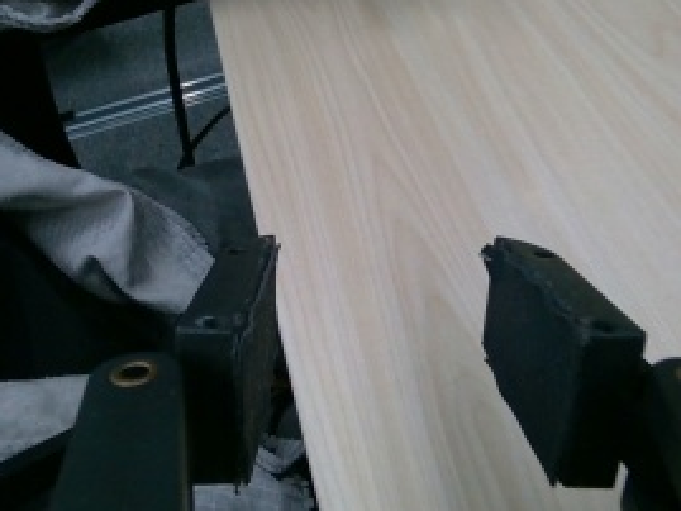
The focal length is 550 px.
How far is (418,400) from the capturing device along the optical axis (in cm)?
22.7

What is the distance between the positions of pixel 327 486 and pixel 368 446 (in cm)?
2.2

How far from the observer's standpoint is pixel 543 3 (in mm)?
335

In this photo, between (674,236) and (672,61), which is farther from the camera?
(672,61)

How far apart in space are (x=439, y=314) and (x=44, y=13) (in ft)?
1.03

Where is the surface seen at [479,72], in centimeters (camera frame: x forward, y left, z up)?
(31.4, -8.0, 10.6)

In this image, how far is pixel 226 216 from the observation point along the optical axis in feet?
1.30

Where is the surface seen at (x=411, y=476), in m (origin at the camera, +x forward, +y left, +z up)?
(0.214, -0.027, -0.085)

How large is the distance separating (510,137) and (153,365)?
10.07 inches

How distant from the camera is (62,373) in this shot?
0.910ft

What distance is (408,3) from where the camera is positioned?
353 mm

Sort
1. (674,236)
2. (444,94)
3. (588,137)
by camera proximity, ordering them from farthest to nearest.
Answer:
(444,94) > (588,137) > (674,236)

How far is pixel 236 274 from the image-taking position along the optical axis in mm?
88

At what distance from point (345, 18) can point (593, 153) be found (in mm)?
180

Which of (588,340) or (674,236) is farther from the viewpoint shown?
(674,236)

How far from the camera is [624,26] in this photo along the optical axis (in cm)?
31.6

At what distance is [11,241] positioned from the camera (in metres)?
0.31

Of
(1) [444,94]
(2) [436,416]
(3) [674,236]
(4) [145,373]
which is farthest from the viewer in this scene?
(1) [444,94]

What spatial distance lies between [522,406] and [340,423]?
0.15 meters

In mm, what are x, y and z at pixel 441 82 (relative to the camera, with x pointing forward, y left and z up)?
(314, -58, 100)

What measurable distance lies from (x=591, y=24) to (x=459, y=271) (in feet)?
0.60

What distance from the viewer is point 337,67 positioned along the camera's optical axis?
1.091 feet

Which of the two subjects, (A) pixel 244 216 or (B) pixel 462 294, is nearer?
(B) pixel 462 294
